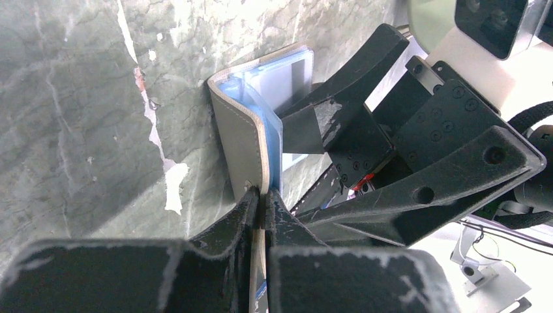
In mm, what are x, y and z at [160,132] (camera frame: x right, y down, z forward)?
(-58, -13, 141)

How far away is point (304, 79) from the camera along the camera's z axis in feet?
0.670

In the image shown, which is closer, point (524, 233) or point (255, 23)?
point (255, 23)

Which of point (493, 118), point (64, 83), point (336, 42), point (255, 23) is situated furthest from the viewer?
point (336, 42)

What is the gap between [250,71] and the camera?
0.585 feet

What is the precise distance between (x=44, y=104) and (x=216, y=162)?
9.9 cm

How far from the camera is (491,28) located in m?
0.141

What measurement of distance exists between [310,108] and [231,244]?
125 millimetres

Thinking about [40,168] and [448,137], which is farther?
[448,137]

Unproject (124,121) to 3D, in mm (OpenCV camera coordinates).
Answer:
(-67, -16, 124)

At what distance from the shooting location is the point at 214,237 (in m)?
0.082

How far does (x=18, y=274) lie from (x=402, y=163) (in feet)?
0.620

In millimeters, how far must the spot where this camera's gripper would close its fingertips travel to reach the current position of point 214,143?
50

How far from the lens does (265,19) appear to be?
7.08 inches

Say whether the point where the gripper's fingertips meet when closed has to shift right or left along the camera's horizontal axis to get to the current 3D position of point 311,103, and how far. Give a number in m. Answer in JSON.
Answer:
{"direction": "right", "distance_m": 0.029}

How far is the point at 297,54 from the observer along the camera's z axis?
19.4 cm

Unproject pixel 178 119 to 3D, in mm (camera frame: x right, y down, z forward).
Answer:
(-51, -20, 148)

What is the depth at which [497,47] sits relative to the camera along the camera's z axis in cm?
14.2

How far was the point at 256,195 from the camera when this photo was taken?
0.129 m

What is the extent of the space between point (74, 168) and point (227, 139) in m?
0.075

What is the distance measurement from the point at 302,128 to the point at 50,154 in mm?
137

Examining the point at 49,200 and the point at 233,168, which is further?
the point at 233,168

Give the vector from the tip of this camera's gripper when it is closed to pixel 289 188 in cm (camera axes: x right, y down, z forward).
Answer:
(2.0, 1.4, 14.5)

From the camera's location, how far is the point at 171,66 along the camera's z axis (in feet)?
0.439

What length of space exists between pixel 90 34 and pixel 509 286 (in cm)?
91.7

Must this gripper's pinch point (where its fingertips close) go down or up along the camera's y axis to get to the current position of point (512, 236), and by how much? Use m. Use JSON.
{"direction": "down", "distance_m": 0.188}

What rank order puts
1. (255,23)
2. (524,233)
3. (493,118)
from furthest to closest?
(524,233) → (255,23) → (493,118)
